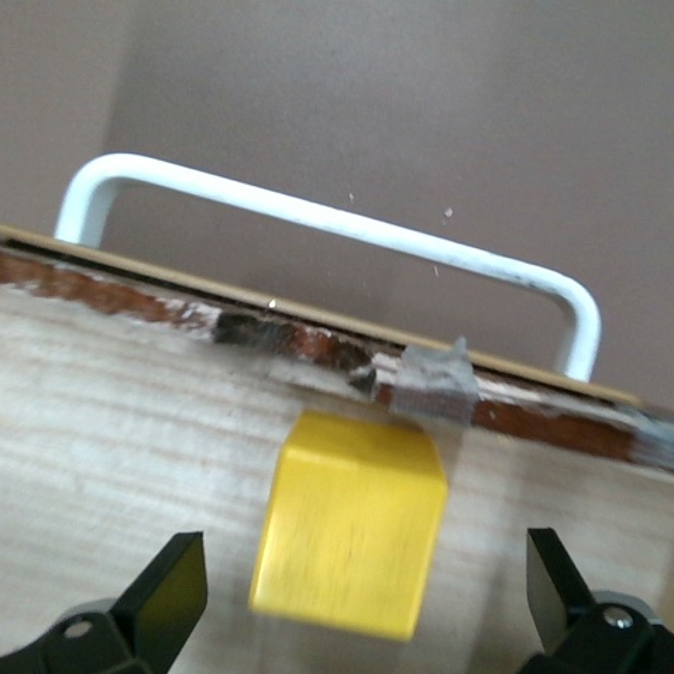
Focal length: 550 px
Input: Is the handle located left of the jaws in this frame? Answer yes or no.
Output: yes
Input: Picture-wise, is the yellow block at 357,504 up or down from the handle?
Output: down
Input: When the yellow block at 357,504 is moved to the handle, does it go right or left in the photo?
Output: left
